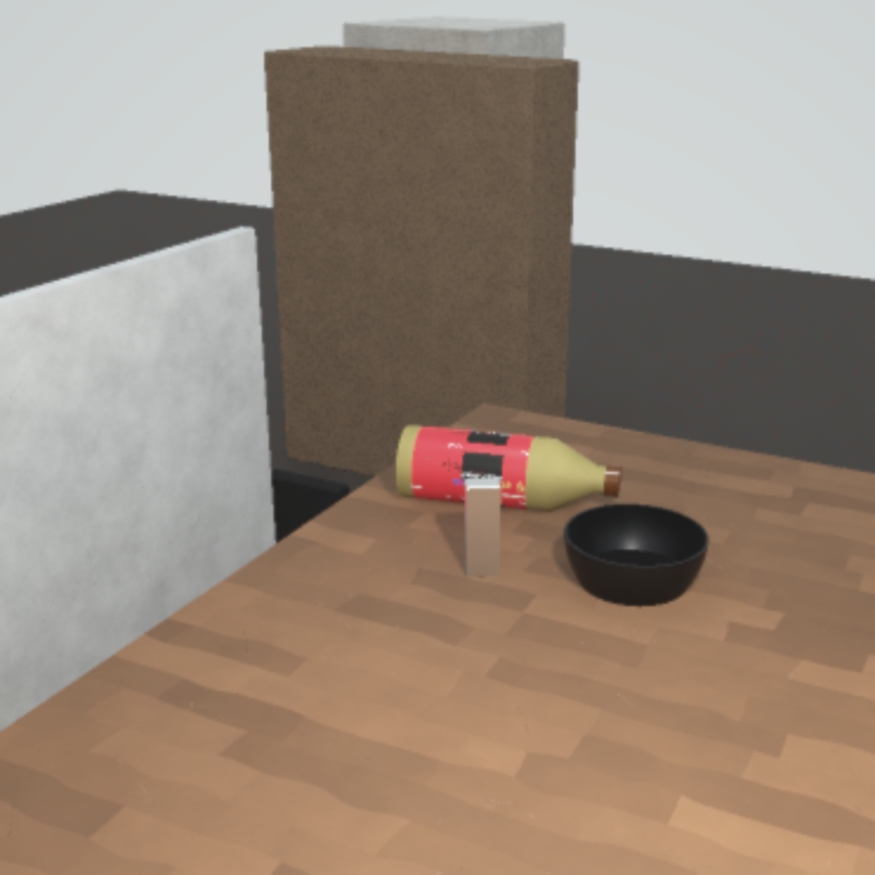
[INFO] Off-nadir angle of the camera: 69°
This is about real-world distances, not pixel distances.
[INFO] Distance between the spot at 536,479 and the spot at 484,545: 12.0 cm
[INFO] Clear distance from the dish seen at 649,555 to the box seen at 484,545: 5.4 cm
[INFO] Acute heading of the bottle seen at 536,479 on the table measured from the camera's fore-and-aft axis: 76°
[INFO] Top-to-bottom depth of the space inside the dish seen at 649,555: 3.9 cm
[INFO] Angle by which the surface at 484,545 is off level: 90°
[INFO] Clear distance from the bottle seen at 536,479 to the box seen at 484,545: 9.3 cm
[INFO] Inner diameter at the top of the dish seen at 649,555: 11.7 cm
